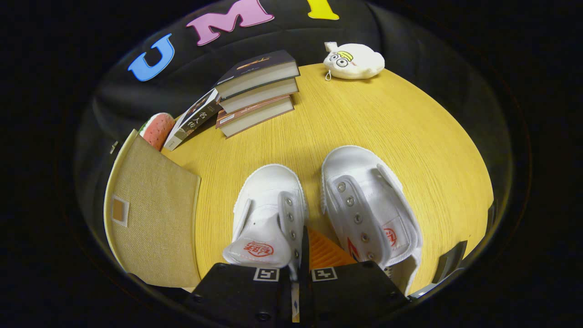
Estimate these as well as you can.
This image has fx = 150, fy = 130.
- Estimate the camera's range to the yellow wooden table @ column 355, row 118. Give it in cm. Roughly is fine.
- Roughly 23cm
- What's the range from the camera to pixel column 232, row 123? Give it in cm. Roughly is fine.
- Roughly 27cm
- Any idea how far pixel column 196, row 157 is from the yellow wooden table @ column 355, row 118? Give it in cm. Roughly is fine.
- Roughly 35cm
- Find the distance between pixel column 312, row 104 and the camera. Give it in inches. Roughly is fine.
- Roughly 11in
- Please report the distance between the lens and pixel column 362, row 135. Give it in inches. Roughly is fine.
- Roughly 8in
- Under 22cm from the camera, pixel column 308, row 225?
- Yes
